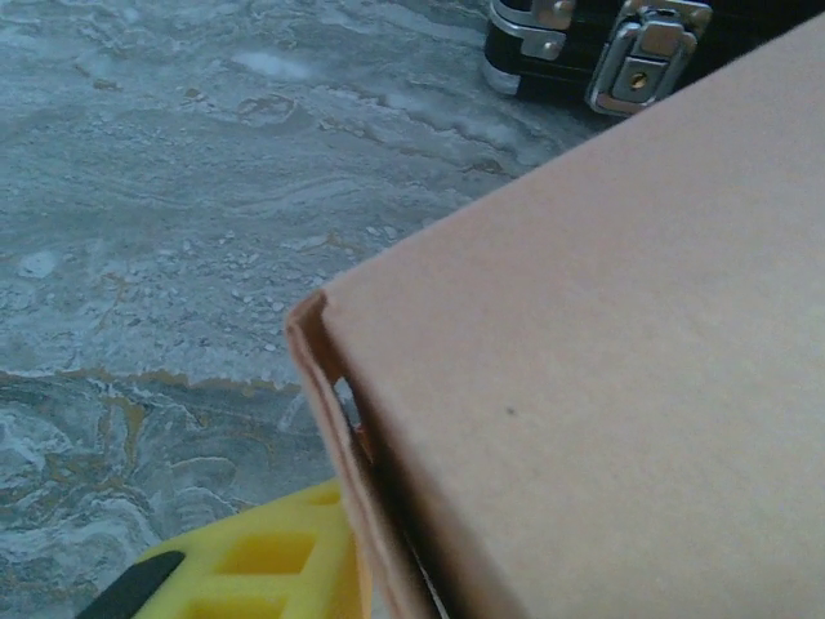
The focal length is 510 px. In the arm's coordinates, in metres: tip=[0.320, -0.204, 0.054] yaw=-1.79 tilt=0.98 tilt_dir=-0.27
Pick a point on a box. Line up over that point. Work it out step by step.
Box: at (583, 364)
Spot straight below the gripper: (425, 500)
Offset right in the picture ≈ 0.013 m
Offset up in the picture ≈ 0.005 m
Picture right, in the arm's axes = (cos(yaw), sin(yaw)) = (cos(-1.79), sin(-1.79)) = (-0.217, -0.976)
Picture up, in the arm's axes = (-sin(yaw), cos(yaw)) = (0.976, -0.217)
Move = offset right · picture right + offset up · picture up = 0.013 · (-0.217, -0.976) + 0.005 · (0.976, -0.217) = (0.002, -0.014) m
New position = tip + move = (0.320, -0.204) + (0.002, -0.014) = (0.322, -0.218) m
Length of the move = √(0.002² + (-0.014)²) = 0.014 m
Already lined up (within 0.02 m)? 0.014 < 0.02, so yes
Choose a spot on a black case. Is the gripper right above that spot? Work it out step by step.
Black case: at (614, 54)
Spot straight below the gripper: (425, 500)
Offset right in the picture ≈ 0.062 m
Offset up in the picture ≈ 0.138 m
Picture right, in the arm's axes = (cos(yaw), sin(yaw)) = (cos(-1.79), sin(-1.79)) = (-0.217, -0.976)
Picture up, in the arm's axes = (-sin(yaw), cos(yaw)) = (0.976, -0.217)
Move = offset right · picture right + offset up · picture up = 0.062 · (-0.217, -0.976) + 0.138 · (0.976, -0.217) = (0.121, -0.090) m
New position = tip + move = (0.320, -0.204) + (0.121, -0.090) = (0.441, -0.294) m
Length of the move = √(0.121² + (-0.090)²) = 0.151 m
Lined up (within 0.02 m)? 0.151 ≥ 0.02, so no
